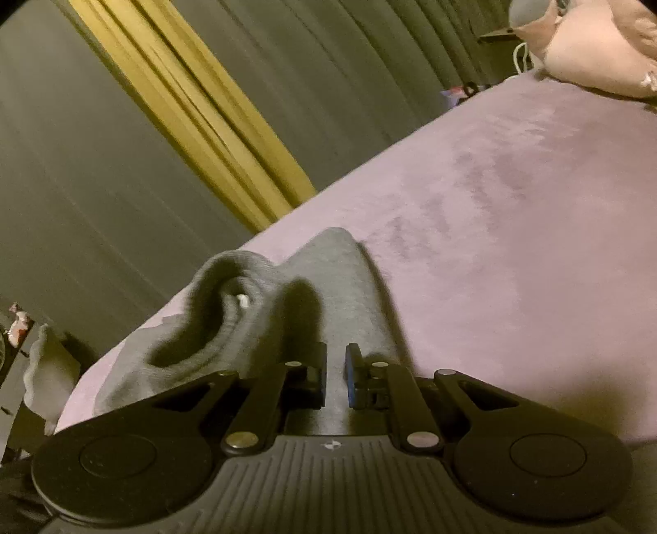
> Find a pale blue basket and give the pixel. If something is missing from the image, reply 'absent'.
absent
> Let me know whether the spot at pixel x=462, y=258 is farther from the camera than 30 cm. Return a boolean.
false
